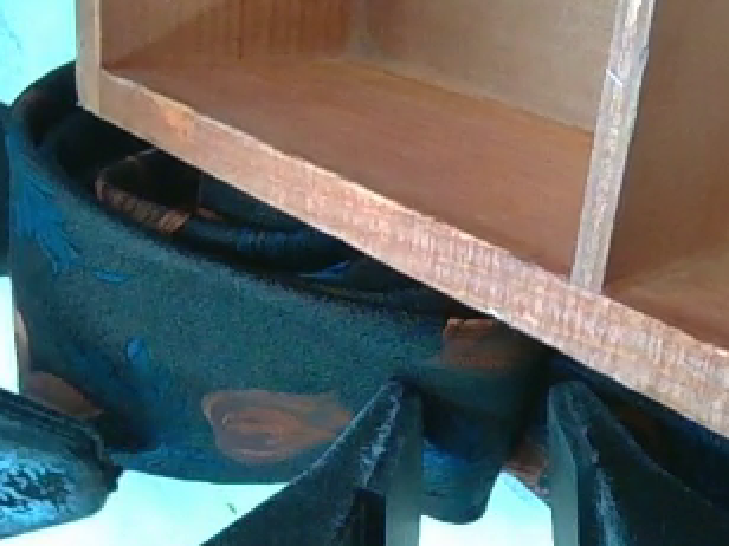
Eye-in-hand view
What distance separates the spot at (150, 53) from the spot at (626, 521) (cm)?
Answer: ~9.3 centimetres.
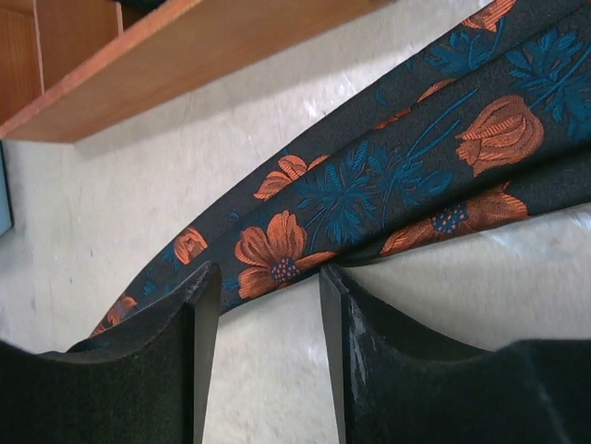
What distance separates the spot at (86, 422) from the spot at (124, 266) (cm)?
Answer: ~22.0 centimetres.
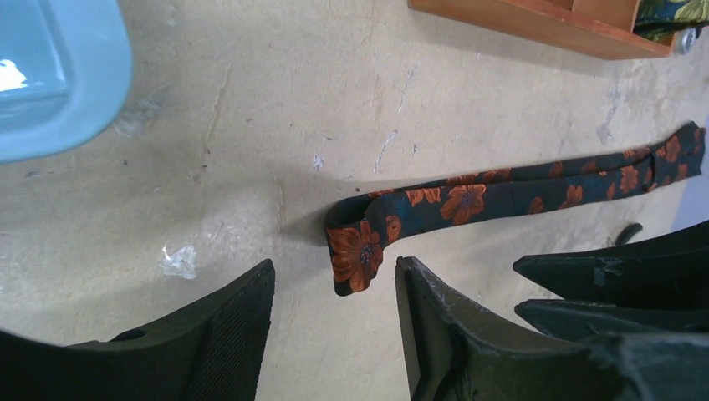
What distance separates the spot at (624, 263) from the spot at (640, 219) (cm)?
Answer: ~39.2 centimetres.
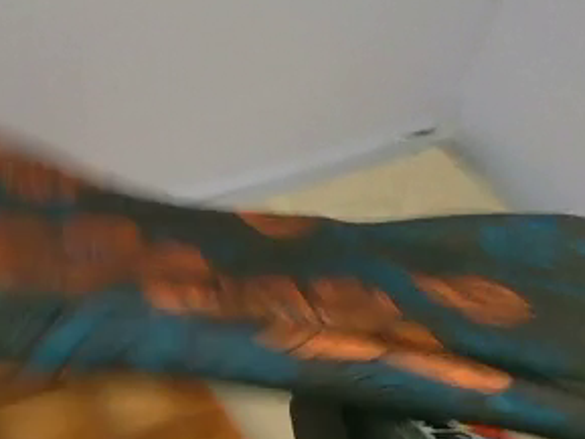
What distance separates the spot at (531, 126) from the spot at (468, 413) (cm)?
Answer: ~82.4 centimetres.
